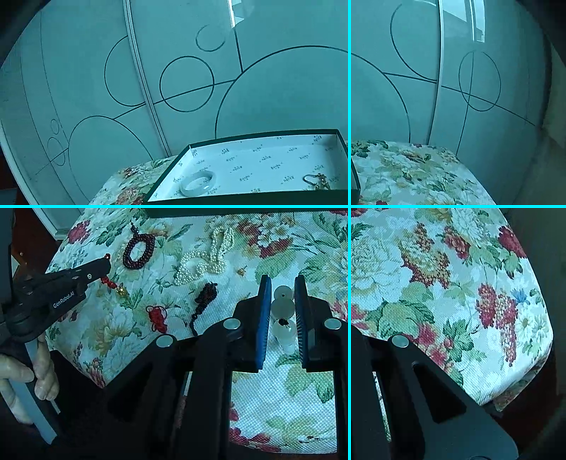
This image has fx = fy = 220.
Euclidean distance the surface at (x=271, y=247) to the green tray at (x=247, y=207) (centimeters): 7.3
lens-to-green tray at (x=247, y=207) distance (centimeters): 29.6
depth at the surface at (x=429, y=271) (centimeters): 20.8
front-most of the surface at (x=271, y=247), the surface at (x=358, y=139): surface at (x=271, y=247)
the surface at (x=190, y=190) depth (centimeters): 34.6
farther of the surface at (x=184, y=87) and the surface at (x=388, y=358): surface at (x=184, y=87)
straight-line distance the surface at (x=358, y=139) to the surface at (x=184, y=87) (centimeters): 45.0
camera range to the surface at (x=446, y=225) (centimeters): 25.2
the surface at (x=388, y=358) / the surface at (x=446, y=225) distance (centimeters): 28.1
